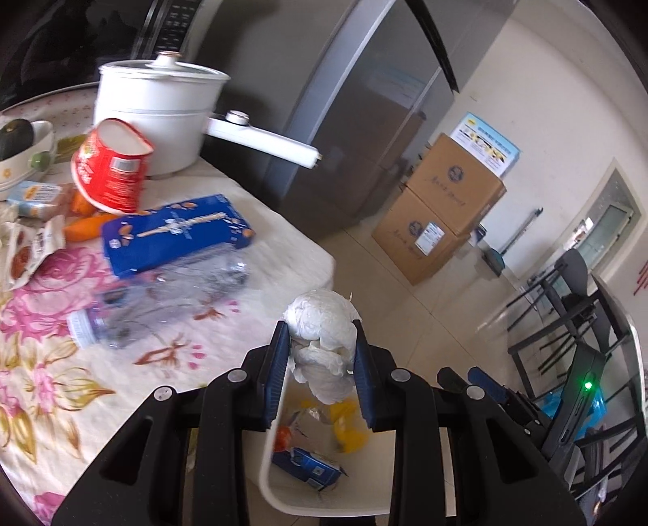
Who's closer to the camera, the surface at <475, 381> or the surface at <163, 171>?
The surface at <475, 381>.

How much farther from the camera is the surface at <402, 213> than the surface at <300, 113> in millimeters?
608 mm.

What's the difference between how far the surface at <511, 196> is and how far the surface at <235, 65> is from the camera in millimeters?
1362 mm.

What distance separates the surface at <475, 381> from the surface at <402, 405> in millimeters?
224 mm.

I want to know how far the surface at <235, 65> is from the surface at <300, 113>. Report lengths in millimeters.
285 mm.

